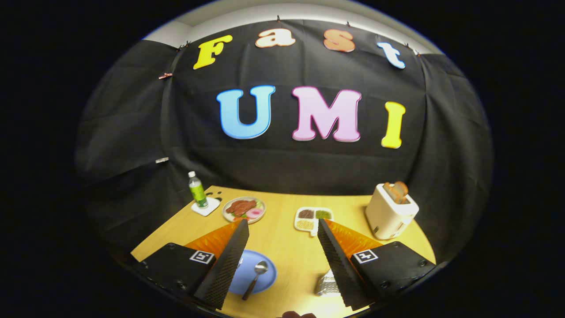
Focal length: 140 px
Input: How far off is the spot at (291, 237) from whoever took this picture?
A. 46.5 centimeters B. 95.2 centimeters C. 22.7 centimeters
Output: A
Input: What is the depth value of the light wooden table near (286, 238)?
A. 45.8 centimeters B. 65.0 centimeters
Output: A
Input: how far away is the spot at (325, 107) from the camera in this shot
A. 64.5 centimeters B. 115.5 centimeters
Output: A
Input: Is the spot at (331, 99) nearer the camera than the spot at (256, 254), or is it the reverse?
A. the spot at (331, 99) B. the spot at (256, 254)
Output: B
